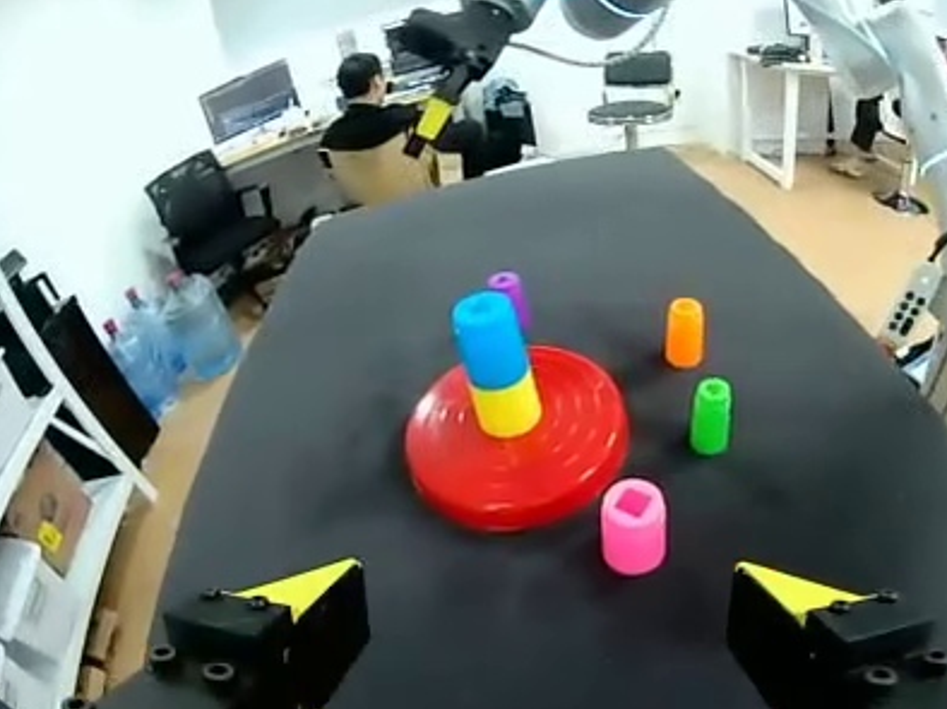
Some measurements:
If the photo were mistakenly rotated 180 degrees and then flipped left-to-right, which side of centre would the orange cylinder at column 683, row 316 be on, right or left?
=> right
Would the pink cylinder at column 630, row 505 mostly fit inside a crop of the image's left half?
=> no
